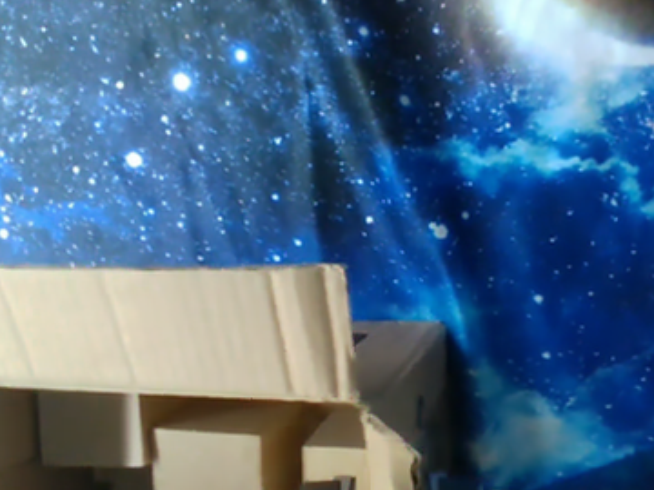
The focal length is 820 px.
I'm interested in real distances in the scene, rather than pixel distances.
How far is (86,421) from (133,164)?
145mm

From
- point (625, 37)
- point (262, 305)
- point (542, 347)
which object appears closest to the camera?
point (262, 305)

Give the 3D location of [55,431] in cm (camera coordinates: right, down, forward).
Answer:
(-13.6, 9.4, 42.7)

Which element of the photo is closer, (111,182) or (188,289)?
(188,289)

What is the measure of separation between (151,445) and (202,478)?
1.22 inches

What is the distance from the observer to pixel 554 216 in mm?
400

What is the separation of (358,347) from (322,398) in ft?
0.25

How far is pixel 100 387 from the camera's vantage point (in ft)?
1.08

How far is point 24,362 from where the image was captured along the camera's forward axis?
33.4cm

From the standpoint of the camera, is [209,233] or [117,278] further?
[209,233]

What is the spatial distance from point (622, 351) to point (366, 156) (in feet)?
0.54

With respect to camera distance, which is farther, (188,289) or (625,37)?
(625,37)

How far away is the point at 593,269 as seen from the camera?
397mm

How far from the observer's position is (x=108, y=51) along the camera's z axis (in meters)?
0.47

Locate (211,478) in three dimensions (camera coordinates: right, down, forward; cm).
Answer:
(-5.6, 11.4, 40.7)

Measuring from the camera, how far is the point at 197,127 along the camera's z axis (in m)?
0.46

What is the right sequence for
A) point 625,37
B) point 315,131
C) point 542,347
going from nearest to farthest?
1. point 625,37
2. point 542,347
3. point 315,131

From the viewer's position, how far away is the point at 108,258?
19.22 inches

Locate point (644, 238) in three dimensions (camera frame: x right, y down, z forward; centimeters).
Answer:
(15.4, -0.3, 38.8)

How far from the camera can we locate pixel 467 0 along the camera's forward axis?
0.40 m

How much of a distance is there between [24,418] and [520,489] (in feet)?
0.83

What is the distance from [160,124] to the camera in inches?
18.38

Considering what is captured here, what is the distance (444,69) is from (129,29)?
0.18 meters
